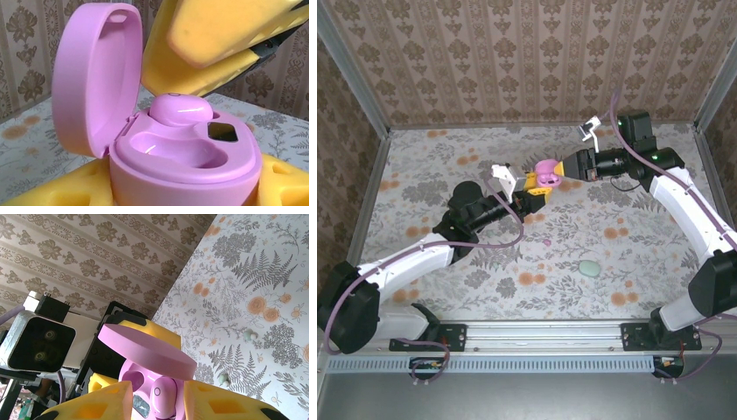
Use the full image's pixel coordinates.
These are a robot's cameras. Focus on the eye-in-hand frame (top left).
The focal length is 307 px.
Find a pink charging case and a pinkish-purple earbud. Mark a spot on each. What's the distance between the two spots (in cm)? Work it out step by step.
Pink charging case: pixel (160, 202), depth: about 6.3 cm
Pinkish-purple earbud: pixel (179, 107), depth: about 9.6 cm
Difference across the image: about 1.6 cm
Depth difference = 9.6 - 6.3 = 3.3 cm
Straight-line distance = sqrt(difference across the image^2 + depth difference^2) = sqrt(1.6^2 + 3.3^2) = 3.7 cm
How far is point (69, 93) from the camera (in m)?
0.062
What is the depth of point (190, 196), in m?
0.061
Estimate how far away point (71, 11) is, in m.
0.700
